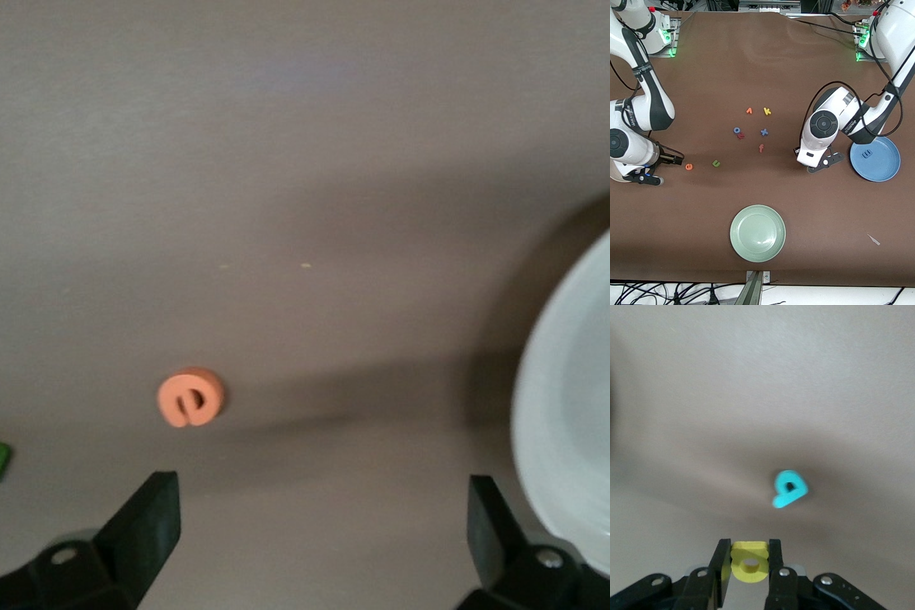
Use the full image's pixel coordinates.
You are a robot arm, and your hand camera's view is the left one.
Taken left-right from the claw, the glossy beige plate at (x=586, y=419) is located 11.3 centimeters right.
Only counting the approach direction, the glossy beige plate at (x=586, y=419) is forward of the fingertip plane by 5.6 centimeters.
